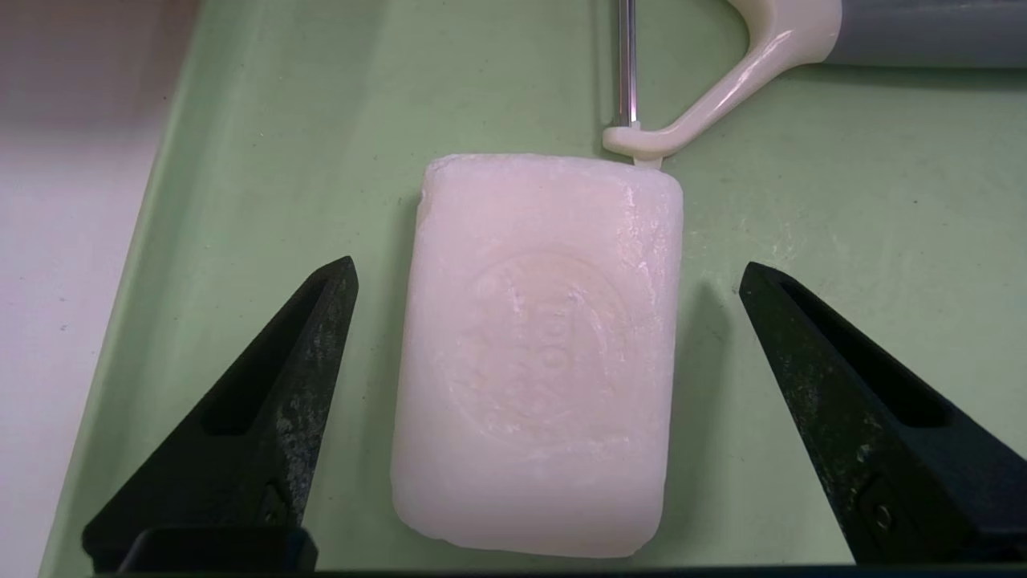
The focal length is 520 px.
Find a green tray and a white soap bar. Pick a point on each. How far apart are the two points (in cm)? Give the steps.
Green tray: at (280, 160), depth ≈ 14.0 cm
White soap bar: at (538, 353), depth ≈ 10.9 cm
Difference in the image plane ≈ 8.4 cm
Depth difference = 14.0 - 10.9 = 3.1 cm
Distance = √(difference in the image plane² + depth difference²) = √(8.4² + 3.1²) = 9.0 cm
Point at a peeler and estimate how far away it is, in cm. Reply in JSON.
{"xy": [722, 88], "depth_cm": 13.2}
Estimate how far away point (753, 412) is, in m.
0.135
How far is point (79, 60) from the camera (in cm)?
14.3
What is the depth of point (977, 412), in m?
0.135
